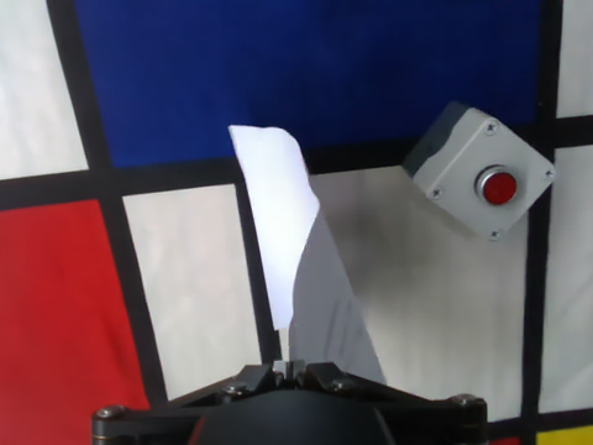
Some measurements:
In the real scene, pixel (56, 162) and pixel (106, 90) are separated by seventy-five millimetres, point to point.
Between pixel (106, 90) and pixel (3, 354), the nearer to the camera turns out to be pixel (106, 90).
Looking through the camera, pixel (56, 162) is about four hundred sixty-six millimetres away.
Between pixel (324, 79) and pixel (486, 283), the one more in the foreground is pixel (324, 79).
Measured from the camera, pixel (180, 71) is four hundred forty-six millimetres away.
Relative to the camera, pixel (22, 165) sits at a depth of four hundred sixty-four millimetres.
